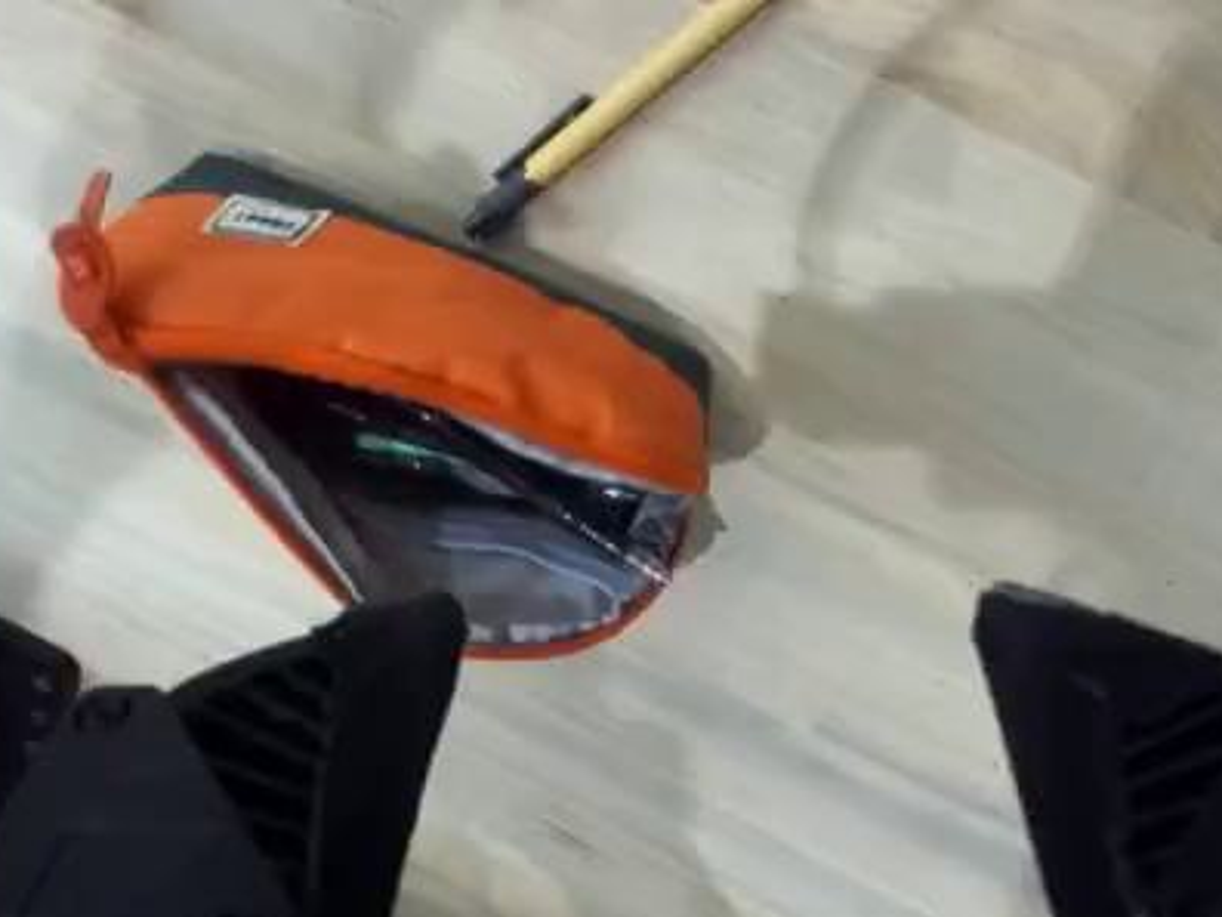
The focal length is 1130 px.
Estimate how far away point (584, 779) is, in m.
0.488
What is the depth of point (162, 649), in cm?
51.8
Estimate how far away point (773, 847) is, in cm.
47.8
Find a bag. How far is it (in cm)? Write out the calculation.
Location: (405, 322)
Endpoints: (57, 272), (683, 534)
Size in the image = sqrt((683 - 57)^2 + (534 - 272)^2) = 679 px
Actual size: about 20.8 cm
Depth = focal length * actual size / size in the image = 1130 * 20.8 / 679 = 34.6 cm
